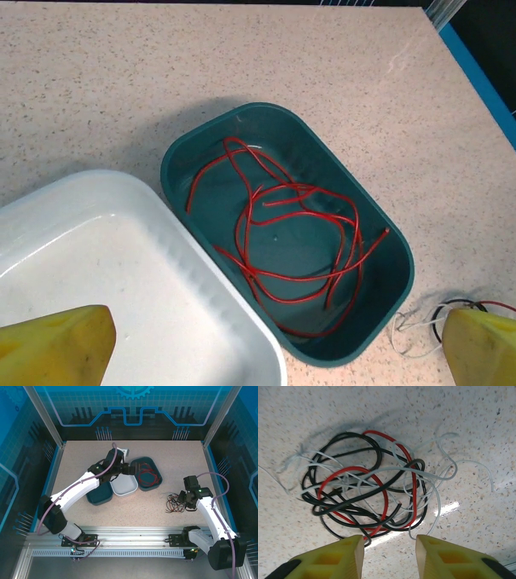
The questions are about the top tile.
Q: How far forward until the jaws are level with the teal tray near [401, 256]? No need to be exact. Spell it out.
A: twenty centimetres
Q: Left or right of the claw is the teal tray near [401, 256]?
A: right
